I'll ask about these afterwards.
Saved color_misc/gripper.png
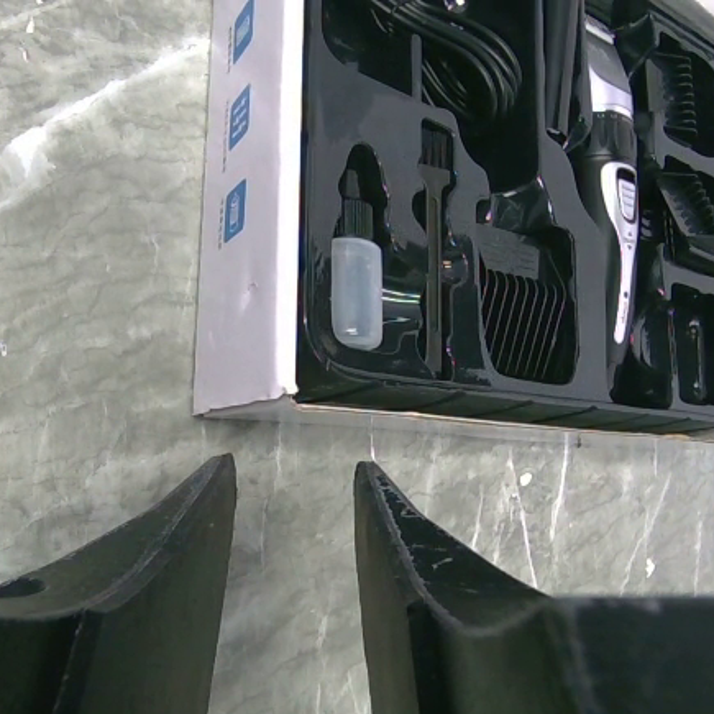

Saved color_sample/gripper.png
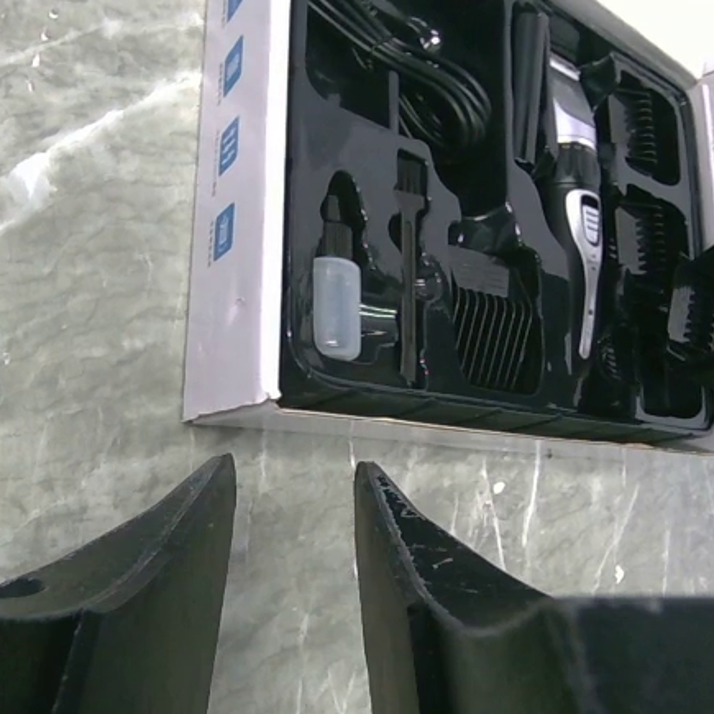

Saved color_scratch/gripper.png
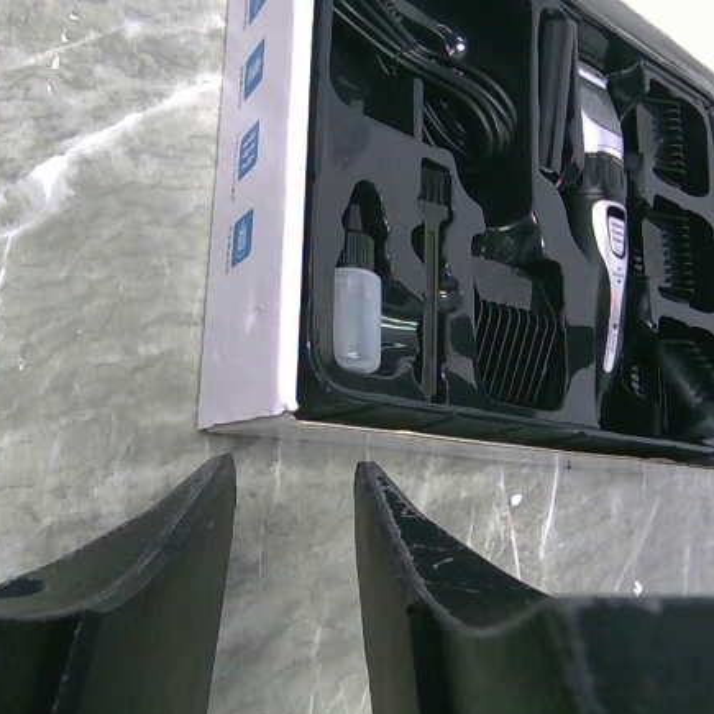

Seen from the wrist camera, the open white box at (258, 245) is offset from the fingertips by 0.5 inches left.
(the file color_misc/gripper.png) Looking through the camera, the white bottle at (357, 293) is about 7.3 inches away.
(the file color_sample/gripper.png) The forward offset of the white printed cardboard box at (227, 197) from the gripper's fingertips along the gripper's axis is 3.9 inches.
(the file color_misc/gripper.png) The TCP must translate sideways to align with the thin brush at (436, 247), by 1.6 inches right.
